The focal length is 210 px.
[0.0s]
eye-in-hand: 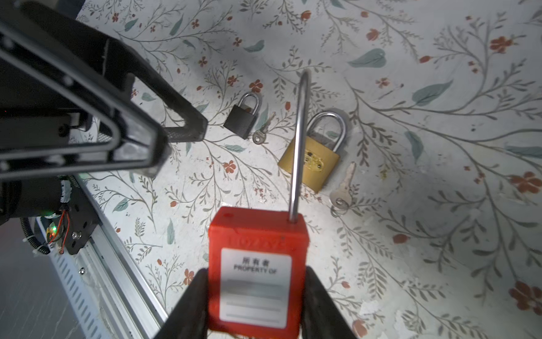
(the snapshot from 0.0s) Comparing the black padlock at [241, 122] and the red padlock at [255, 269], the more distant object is the black padlock.
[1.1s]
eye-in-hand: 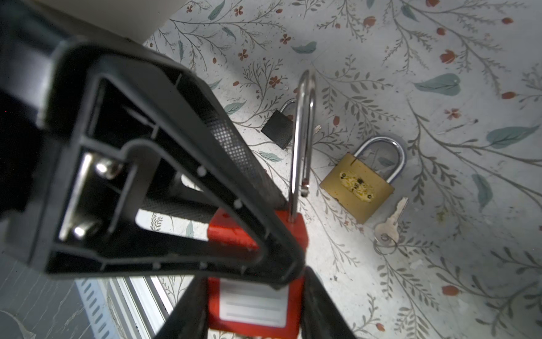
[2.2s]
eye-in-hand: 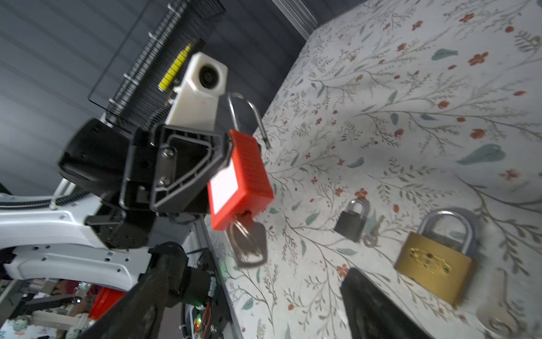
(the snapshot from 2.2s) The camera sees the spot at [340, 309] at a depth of 250 millimeters.
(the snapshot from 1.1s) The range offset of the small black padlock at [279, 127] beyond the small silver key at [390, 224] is 29 millimeters.
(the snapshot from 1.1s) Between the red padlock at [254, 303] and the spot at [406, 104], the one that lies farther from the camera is the spot at [406, 104].
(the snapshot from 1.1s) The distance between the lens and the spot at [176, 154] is 54 millimeters.
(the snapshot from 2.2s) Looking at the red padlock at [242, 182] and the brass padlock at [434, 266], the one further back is the brass padlock.
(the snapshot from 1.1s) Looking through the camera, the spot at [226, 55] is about 264 millimeters away.
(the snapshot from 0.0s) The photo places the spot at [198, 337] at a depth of 78 millimeters.
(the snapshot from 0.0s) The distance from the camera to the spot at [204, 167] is 256 millimeters.
